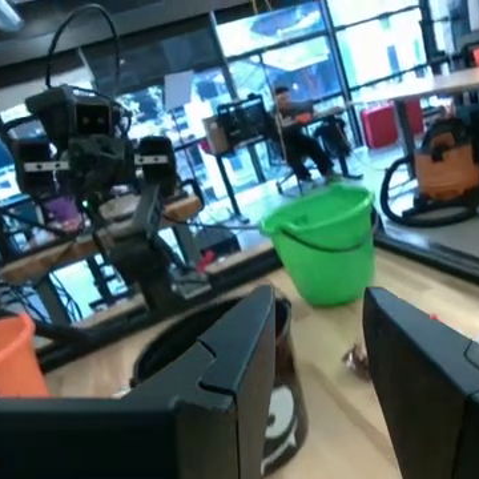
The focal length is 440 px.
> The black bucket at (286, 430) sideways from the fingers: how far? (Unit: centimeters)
1.3 cm to the left, approximately.
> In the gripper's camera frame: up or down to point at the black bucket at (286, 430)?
Looks like down.
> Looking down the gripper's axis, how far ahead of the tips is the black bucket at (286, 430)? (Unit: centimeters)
Close to 19.1 cm.
